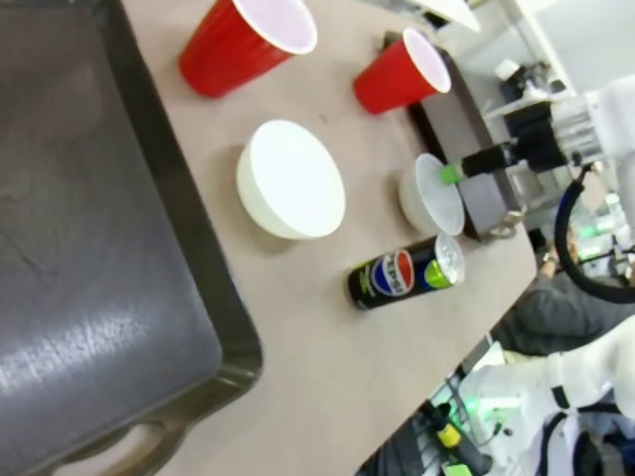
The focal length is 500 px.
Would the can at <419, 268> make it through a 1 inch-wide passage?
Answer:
no
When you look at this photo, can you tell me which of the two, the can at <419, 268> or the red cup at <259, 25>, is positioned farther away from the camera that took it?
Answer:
can
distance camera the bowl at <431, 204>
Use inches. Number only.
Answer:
24.2
